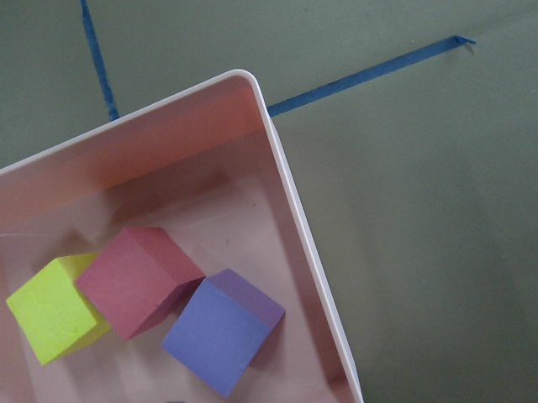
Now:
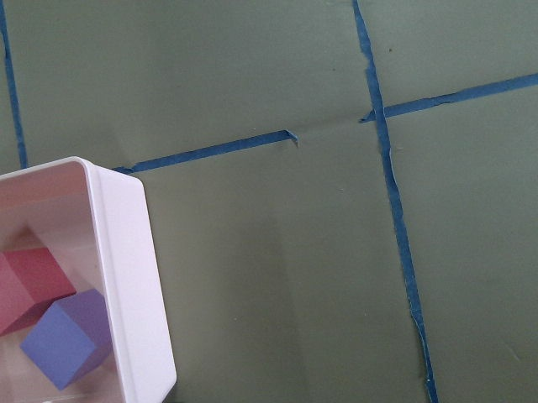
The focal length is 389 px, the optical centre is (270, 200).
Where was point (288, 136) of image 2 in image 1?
[460, 42]
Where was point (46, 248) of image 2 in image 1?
[159, 228]
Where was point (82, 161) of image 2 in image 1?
[250, 76]
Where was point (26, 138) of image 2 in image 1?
[119, 102]
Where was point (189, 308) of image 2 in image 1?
[359, 275]
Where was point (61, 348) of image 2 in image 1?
[221, 338]
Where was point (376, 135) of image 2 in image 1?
out of view
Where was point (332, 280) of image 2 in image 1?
out of view
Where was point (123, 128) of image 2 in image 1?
hidden
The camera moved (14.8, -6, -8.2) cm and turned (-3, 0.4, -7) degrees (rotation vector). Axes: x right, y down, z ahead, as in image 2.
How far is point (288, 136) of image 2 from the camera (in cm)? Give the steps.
In image 1: (460, 42)
Lens distortion: small
With the camera's turn undone = (460, 42) rotated by (3, -0.4, 7) degrees = (480, 43)
Shift in x = 480 - 288 = 192 px
Pixels from centre = 480 - 270 = 210 px
Depth = (focal length * move right - pixels from centre * move ahead) / shift = (389 * 14.8 - 210 * (-8.2)) / 192 = (5757.2 - (-1722)) / 192 = 7479.2 / 192 = 39.0 cm
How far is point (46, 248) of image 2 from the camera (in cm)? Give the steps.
In image 1: (159, 228)
Lens distortion: small
With the camera's turn undone = (159, 228) rotated by (3, -0.4, 7) degrees = (155, 194)
Shift in x = 155 - 46 = 109 px
Pixels from centre = 155 - 270 = -115 px
Depth = (focal length * move right - pixels from centre * move ahead) / shift = (389 * 14.8 - (-115) * (-8.2)) / 109 = (5757.2 - 943) / 109 = 4814.2 / 109 = 44.2 cm
